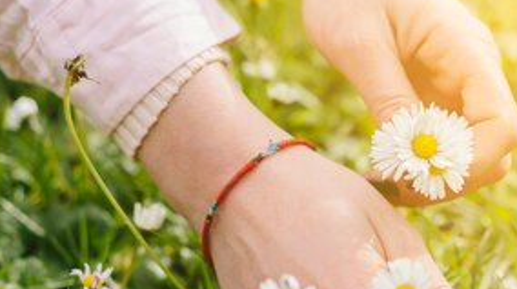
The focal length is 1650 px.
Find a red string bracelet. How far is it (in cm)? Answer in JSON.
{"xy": [237, 180], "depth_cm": 67.8}
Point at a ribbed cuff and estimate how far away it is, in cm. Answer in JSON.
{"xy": [161, 100], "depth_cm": 69.4}
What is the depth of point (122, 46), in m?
0.69
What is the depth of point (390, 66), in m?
0.72
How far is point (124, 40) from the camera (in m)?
0.69
